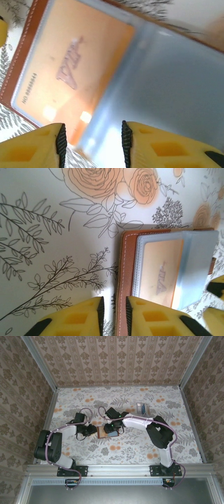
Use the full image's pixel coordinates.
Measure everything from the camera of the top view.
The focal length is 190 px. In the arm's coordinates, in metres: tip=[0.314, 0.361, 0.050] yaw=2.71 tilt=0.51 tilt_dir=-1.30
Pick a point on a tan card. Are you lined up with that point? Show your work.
Tan card: at (70, 70)
Going straight down, the gripper lands at: (108, 113)
Offset right in the picture ~ -0.024 m
Offset up in the picture ~ 0.025 m
Picture right, in the arm's axes = (cos(yaw), sin(yaw)) = (cos(2.71), sin(2.71)) = (-0.908, 0.418)
Picture up, in the arm's axes = (-sin(yaw), cos(yaw)) = (-0.418, -0.908)
Move = offset right * picture right + offset up * picture up = -0.024 * (-0.908, 0.418) + 0.025 * (-0.418, -0.908) = (0.011, -0.033) m
Goal = tip + move = (0.314, 0.361) + (0.011, -0.033) = (0.325, 0.328) m
Distance to move = sqrt(0.011**2 + (-0.033)**2) = 0.035 m
Lined up (within 0.02 m)? 0.035 >= 0.02, so no
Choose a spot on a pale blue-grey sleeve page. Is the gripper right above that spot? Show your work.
Pale blue-grey sleeve page: at (179, 87)
Going straight down, the gripper lands at: (108, 113)
Offset right in the picture ~ 0.040 m
Offset up in the picture ~ 0.017 m
Picture right, in the arm's axes = (cos(yaw), sin(yaw)) = (cos(2.71), sin(2.71)) = (-0.908, 0.418)
Picture up, in the arm's axes = (-sin(yaw), cos(yaw)) = (-0.418, -0.908)
Move = offset right * picture right + offset up * picture up = 0.040 * (-0.908, 0.418) + 0.017 * (-0.418, -0.908) = (-0.043, 0.001) m
Goal = tip + move = (0.314, 0.361) + (-0.043, 0.001) = (0.271, 0.362) m
Distance to move = sqrt((-0.043)**2 + 0.001**2) = 0.043 m
Lined up (within 0.02 m)? 0.043 >= 0.02, so no
